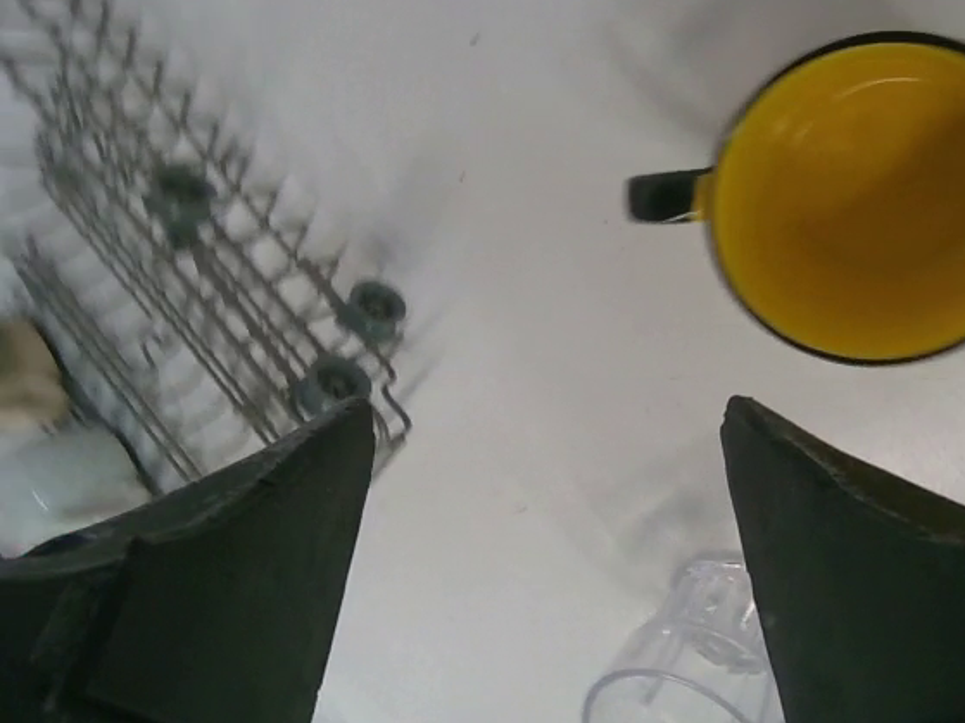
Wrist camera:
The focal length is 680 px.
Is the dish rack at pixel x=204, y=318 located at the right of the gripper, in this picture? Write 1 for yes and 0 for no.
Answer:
0
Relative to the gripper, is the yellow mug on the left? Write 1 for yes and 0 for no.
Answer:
0
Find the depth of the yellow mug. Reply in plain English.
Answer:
Around 25.3 cm.
